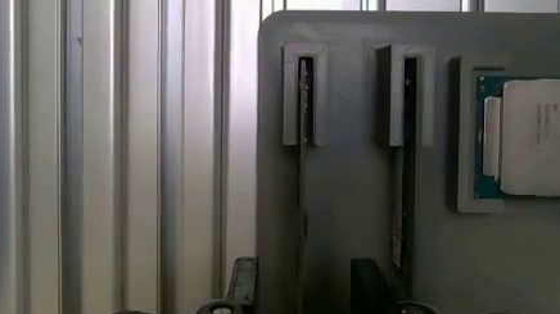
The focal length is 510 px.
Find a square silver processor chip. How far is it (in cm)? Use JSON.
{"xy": [552, 132], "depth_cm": 18.1}
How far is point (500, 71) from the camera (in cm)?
18.6
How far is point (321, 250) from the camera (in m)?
0.196
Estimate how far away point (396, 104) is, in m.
0.172
